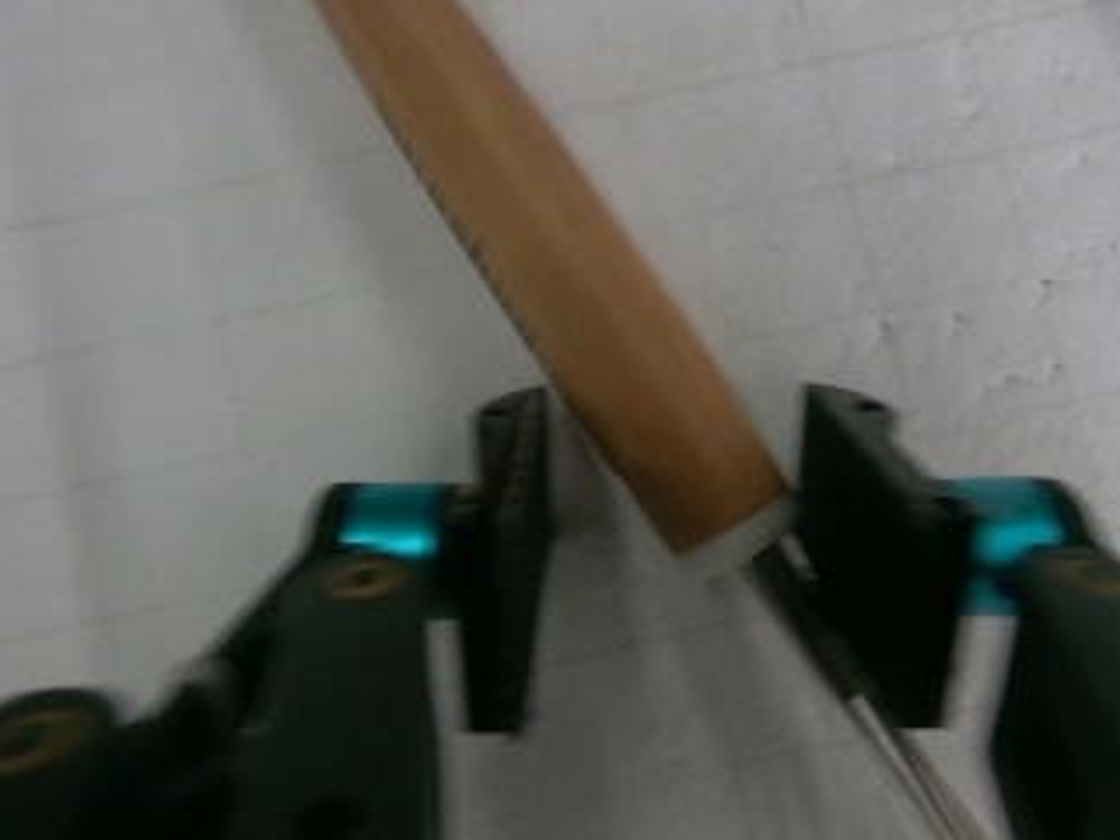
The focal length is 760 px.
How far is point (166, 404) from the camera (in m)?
0.110
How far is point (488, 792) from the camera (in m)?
0.106
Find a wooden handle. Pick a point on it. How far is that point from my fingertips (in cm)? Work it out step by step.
Where the fingertips would meet: at (658, 463), depth: about 11.2 cm
Wooden handle: at (607, 330), depth: about 9.4 cm
Ahead = object depth - fingertip depth = 9.4 - 11.2 = -1.8 cm
Right of the fingertips: about -0.8 cm
Down from the fingertips: about -1.7 cm
Total distance = sqrt(ahead^2 + right^2 + down^2) = sqrt((-1.8)^2 + (-0.8)^2 + (-1.7)^2) = 2.6 cm
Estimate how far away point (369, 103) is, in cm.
11.4
